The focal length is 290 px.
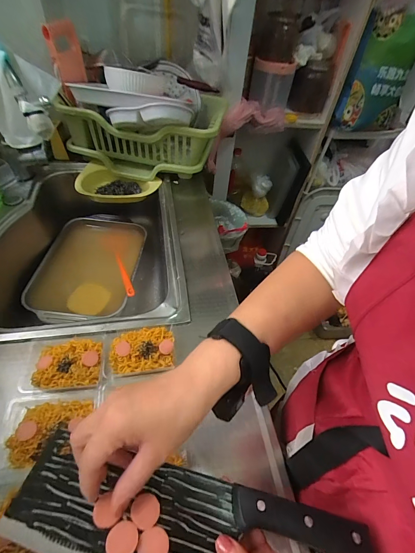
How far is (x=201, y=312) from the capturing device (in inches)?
59.83

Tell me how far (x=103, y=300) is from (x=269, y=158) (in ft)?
3.036

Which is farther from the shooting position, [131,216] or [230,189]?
[230,189]

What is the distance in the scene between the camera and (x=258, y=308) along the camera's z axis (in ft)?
0.921

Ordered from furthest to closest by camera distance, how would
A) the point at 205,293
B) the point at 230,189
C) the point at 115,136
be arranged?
the point at 205,293
the point at 230,189
the point at 115,136

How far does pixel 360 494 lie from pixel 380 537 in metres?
0.031

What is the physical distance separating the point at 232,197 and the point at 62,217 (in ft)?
2.274

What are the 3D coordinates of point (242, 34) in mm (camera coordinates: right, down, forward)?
(94, -640, 765)

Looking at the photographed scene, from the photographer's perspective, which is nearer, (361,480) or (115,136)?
(361,480)

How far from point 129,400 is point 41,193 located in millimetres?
762

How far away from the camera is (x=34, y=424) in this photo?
1.232 feet

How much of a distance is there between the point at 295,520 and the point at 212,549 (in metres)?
0.071

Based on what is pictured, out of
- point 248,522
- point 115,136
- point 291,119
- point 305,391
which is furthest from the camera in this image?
point 291,119

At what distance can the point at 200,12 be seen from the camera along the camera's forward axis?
788 millimetres

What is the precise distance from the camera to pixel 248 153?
1.179m

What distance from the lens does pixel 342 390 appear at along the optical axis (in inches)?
12.79

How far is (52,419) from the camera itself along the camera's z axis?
14.91 inches

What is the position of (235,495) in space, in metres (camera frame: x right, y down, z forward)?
(0.024, 0.190, 0.250)

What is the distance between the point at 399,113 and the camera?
1066 millimetres

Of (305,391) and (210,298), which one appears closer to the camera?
(305,391)

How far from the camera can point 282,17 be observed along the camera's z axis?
819 millimetres

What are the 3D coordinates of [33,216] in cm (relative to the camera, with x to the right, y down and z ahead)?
(-45.7, -15.8, 75.8)

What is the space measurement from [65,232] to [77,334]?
0.494 m
